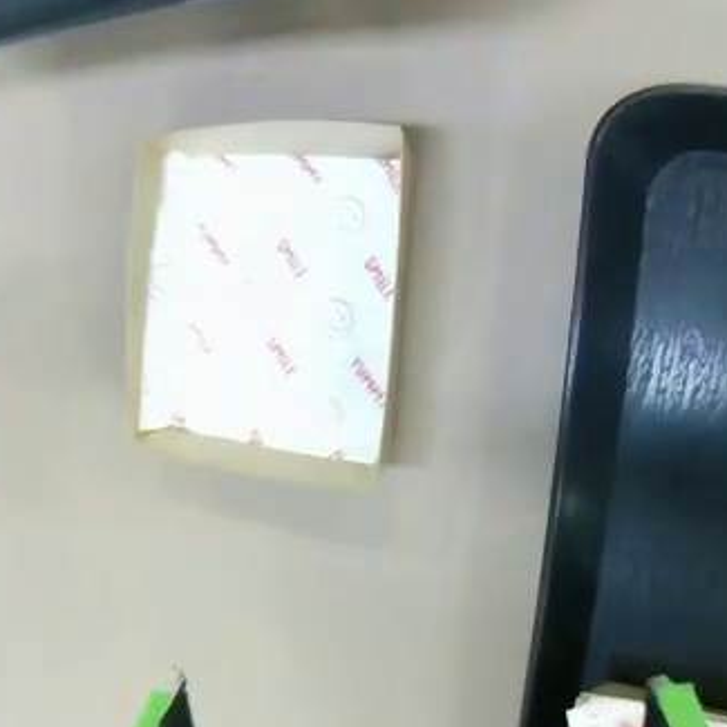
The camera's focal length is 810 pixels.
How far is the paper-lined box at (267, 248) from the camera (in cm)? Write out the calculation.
Actual size: about 15.7 cm
Endpoints: (255, 470), (275, 124)
Apparent size = sqrt((275 - 255)^2 + (470 - 124)^2) = 347 px
Distance = focal length * actual size / apparent size = 810 * 15.7 / 347 = 36.6 cm
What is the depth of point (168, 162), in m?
0.354
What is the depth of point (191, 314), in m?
0.367
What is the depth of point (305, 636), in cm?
38.5
